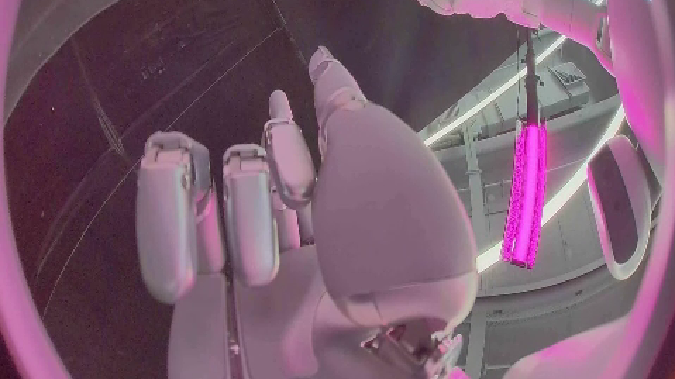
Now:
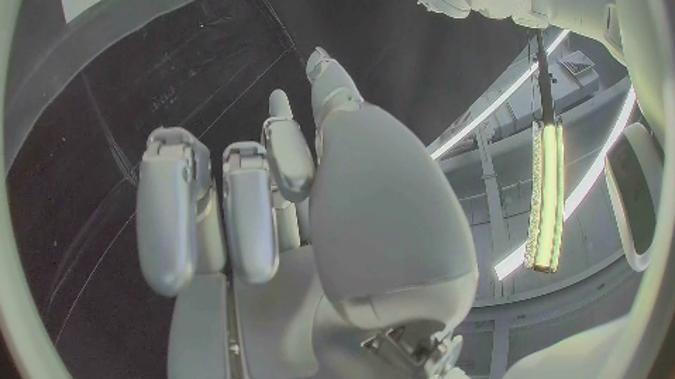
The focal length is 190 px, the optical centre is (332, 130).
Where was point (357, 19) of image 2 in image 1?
[350, 2]
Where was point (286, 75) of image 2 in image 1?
[277, 54]
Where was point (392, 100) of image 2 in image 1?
[380, 87]
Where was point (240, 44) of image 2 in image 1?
[231, 18]
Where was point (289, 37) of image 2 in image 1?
[281, 15]
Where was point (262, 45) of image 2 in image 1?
[254, 21]
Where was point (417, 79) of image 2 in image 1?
[407, 68]
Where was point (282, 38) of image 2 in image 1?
[274, 16]
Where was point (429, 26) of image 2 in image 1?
[421, 17]
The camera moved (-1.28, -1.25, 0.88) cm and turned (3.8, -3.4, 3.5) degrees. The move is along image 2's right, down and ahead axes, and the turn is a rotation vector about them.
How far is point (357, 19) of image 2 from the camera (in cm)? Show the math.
Match in image 1: (350, 2)
Lens distortion: too large to triangulate
Depth by eye ~ 94.9 cm
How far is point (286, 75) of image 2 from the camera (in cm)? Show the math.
Match in image 1: (277, 54)
Lens distortion: too large to triangulate
Depth by eye ~ 94.6 cm
